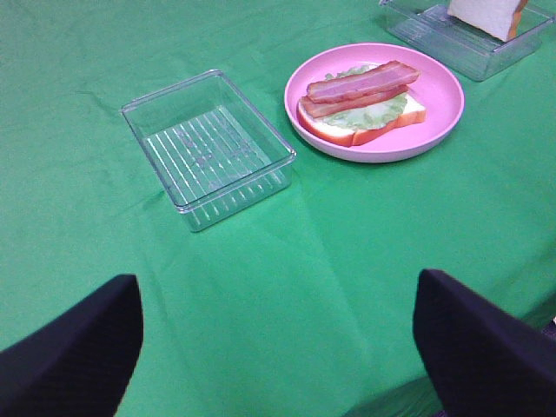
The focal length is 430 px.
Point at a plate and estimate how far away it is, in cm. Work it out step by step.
Location: (437, 89)
Endpoints: (285, 102), (464, 102)
Span in the image = 464 - 285 = 179 px
Actual span: about 20.7 cm
Distance = focal length * actual span / span in the image = 430 * 20.7 / 179 = 49.7 cm
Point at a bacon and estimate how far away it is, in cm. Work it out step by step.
Location: (391, 74)
Endpoints: (309, 97), (414, 68)
Span in the image = sqrt((414 - 309)^2 + (97 - 68)^2) = 109 px
Actual span: about 13.6 cm
Distance = focal length * actual span / span in the image = 430 * 13.6 / 109 = 53.7 cm
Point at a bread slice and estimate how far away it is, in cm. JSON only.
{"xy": [497, 17], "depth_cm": 60.4}
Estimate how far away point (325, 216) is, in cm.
43.9
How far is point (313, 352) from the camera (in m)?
0.351
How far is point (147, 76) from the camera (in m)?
0.629
